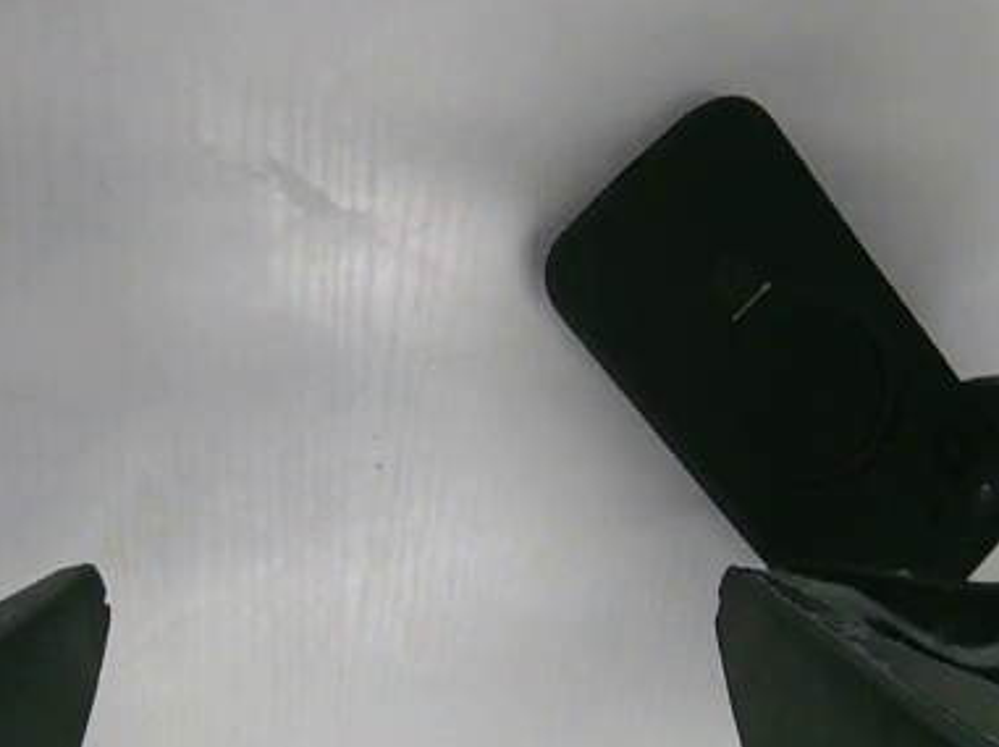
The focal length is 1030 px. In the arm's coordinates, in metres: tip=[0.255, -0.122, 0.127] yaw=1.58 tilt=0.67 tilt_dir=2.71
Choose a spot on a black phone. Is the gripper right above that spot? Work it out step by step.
Black phone: at (714, 281)
Going straight down, the gripper lands at: (266, 411)
Error right in the image: about 0.117 m
Error up in the image: about 0.028 m
Image right, in the arm's axes = (cos(yaw), sin(yaw)) = (cos(1.58), sin(1.58)) = (-0.009, 1.000)
Image up, in the arm's axes = (-sin(yaw), cos(yaw)) = (-1.000, -0.009)
Move = error right * image right + error up * image up = 0.117 * (-0.009, 1.000) + 0.028 * (-1.000, -0.009) = (-0.029, 0.117) m
New position = tip + move = (0.255, -0.122) + (-0.029, 0.117) = (0.226, -0.005) m
Distance to move = sqrt((-0.029)^2 + 0.117^2) = 0.121 m
Lined up (within 0.02 m)? 0.121 >= 0.02, so no
